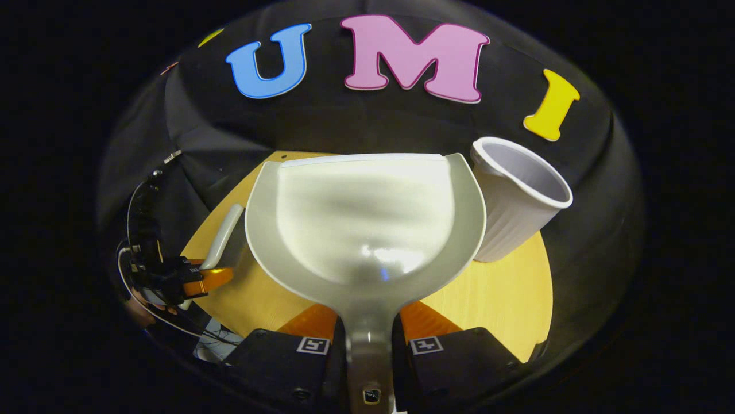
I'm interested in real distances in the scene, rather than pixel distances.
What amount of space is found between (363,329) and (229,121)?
89.6 centimetres

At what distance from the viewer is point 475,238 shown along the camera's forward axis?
4.90 inches

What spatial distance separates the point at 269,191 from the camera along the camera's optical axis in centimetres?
16.8

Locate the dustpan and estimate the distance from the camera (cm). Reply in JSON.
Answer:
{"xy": [367, 221], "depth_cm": 16.6}

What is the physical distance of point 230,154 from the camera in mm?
644

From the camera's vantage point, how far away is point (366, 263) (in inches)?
6.01

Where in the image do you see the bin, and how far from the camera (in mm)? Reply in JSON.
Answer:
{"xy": [517, 198], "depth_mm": 199}

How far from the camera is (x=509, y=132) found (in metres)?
0.384

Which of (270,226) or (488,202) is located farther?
(488,202)

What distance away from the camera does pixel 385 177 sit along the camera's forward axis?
0.175 meters

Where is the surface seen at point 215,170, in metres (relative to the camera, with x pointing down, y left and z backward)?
(-0.226, 0.747, -0.640)

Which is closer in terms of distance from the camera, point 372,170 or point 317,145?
point 372,170

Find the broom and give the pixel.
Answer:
(224, 238)

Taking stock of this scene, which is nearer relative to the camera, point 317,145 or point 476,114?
point 476,114

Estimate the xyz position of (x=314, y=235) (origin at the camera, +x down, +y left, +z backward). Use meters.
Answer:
(0.025, 0.050, -0.166)

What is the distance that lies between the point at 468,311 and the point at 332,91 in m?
0.708

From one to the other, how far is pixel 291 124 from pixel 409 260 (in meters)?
0.653

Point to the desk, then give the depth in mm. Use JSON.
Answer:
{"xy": [494, 299], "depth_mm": 287}

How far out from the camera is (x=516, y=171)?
0.995ft

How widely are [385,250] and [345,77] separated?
0.502 meters

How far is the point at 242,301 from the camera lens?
288mm
